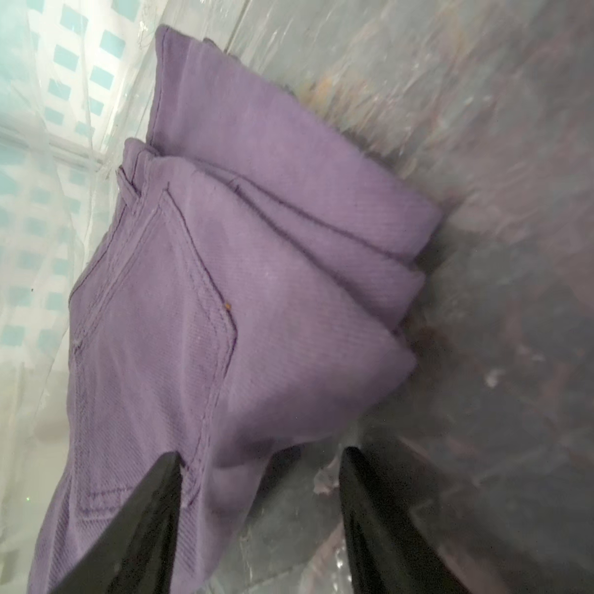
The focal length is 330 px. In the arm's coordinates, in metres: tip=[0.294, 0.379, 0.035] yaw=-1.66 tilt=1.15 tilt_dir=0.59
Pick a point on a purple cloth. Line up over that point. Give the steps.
Purple cloth: pixel (250, 283)
Where the gripper would land: (320, 469)
Gap right in the picture ≈ -0.002 m
Gap up in the picture ≈ 0.054 m
Picture right, in the arm's axes = (cos(yaw), sin(yaw)) = (cos(-1.66), sin(-1.66)) = (-0.089, -0.996)
Picture up, in the arm's axes = (-sin(yaw), cos(yaw)) = (0.996, -0.089)
Move = gap right · picture right + gap up · picture up = -0.002 · (-0.089, -0.996) + 0.054 · (0.996, -0.089) = (0.054, -0.003) m
Target = tip + move = (0.294, 0.379) + (0.054, -0.003) = (0.348, 0.376) m
Length of the move = √(0.054² + (-0.003)²) = 0.054 m
Lined up to begin with (within 0.02 m)? 0.054 ≥ 0.02, so no
